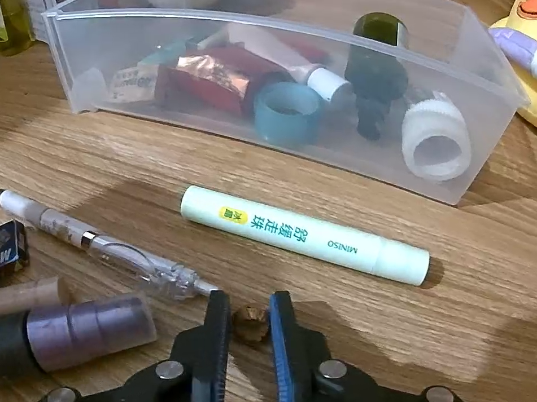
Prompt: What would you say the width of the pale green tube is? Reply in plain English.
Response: In reality, the pale green tube is 0.015 meters wide.

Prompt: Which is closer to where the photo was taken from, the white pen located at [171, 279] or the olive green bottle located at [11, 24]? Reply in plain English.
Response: Checking the white pen located at [171, 279] against the olive green bottle located at [11, 24], the one with less depth is the white pen.

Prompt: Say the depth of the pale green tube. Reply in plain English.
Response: Measured from the camera, the pale green tube is 0.136 meters away.

